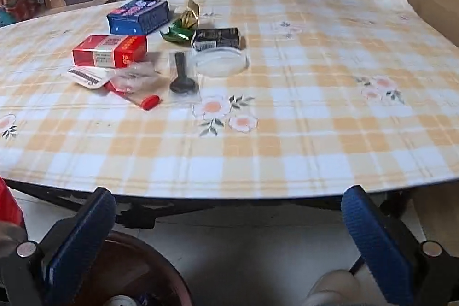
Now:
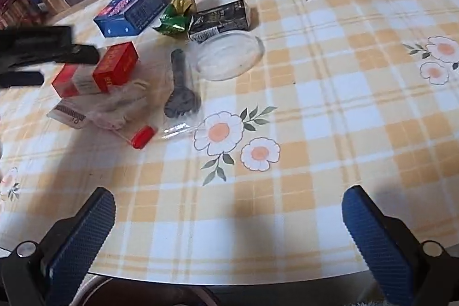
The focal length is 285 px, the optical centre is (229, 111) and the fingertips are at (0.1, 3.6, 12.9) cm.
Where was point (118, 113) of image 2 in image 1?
[134, 81]
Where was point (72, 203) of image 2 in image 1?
[76, 143]
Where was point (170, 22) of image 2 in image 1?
[177, 31]
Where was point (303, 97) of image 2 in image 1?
[275, 95]
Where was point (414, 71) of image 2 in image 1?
[357, 92]
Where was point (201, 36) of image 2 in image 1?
[202, 45]
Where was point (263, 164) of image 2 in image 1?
[245, 128]
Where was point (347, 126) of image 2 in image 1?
[305, 114]
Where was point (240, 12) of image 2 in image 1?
[234, 35]
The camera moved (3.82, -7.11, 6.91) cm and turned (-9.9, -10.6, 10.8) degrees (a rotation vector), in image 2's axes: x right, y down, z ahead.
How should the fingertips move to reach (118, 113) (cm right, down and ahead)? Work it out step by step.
In image 1: (134, 81)
Lens distortion: small
With the camera's turn undone = (134, 81) rotated by (9.9, 10.6, -10.8) degrees = (179, 46)
Shift in y = 46 - 113 = -67 px
Pixels from centre = 46 - 111 = -65 px
Depth = (focal length · move down - pixels from centre · move ahead) / shift = (285 · (-7.11) - (-65) · 6.91) / (-67) = (-2026.35 - (-449.15)) / (-67) = -1577.2 / (-67) = 23.5 cm
Right of the camera ≈ -9.8 cm
Down from the camera ≈ 0.2 cm
From the fingertips = (right, down, depth) - fingertips = (-9.8, 0.2, 23.5) - (0.1, 3.6, 12.9) = (-9.9, -3.4, 10.6) cm
Is that point where the fingertips would close? no
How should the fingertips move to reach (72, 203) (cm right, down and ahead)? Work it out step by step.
In image 1: (76, 143)
Lens distortion: too large to triangulate
Depth by eye ≈ 20.9 cm
Right of the camera ≈ -13.6 cm
Down from the camera ≈ 8.0 cm
From the fingertips = (right, down, depth) - fingertips = (-13.6, 8.0, 20.9) - (0.1, 3.6, 12.9) = (-13.7, 4.4, 8.0) cm
Is that point where the fingertips would close? no
